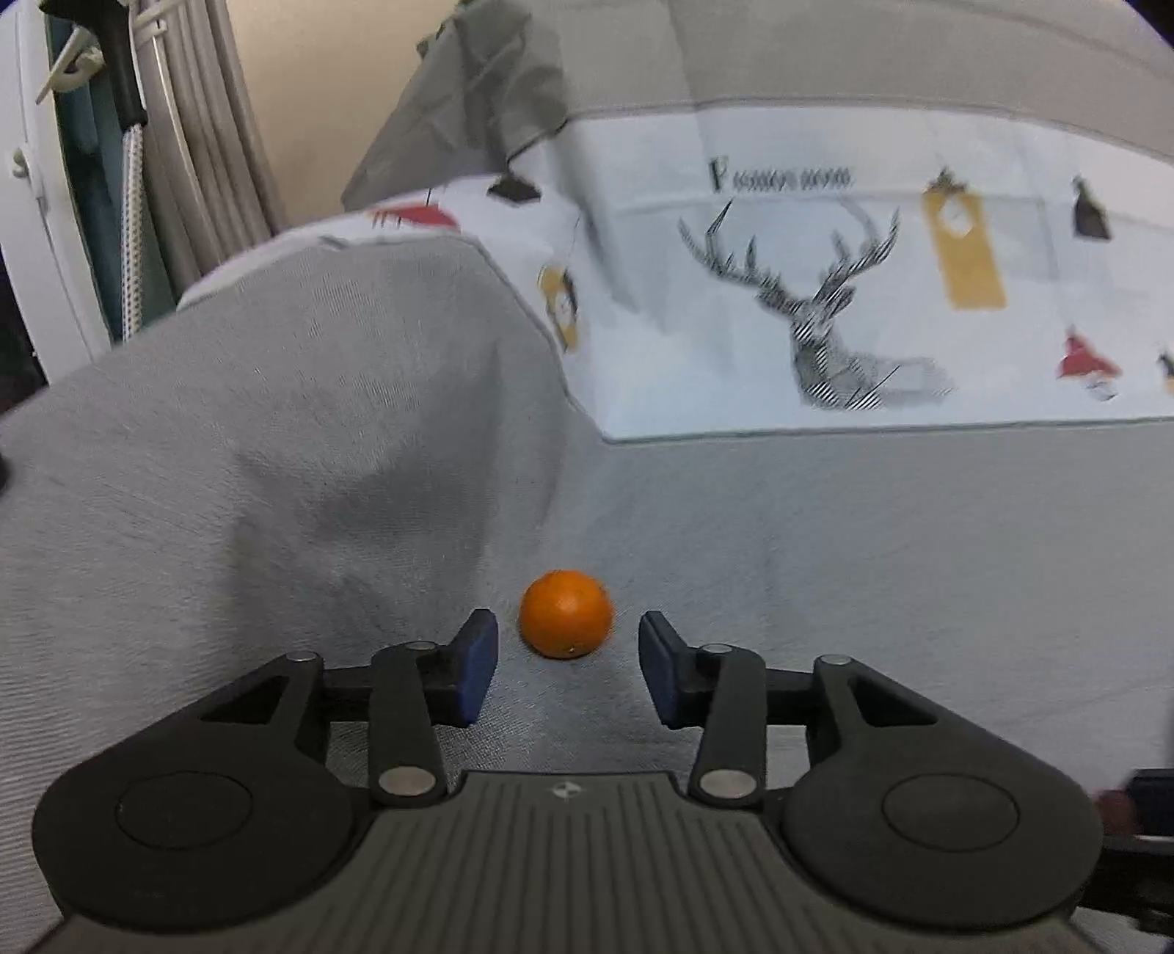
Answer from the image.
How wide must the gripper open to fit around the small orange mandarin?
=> 40 mm.
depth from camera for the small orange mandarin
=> 217 mm.
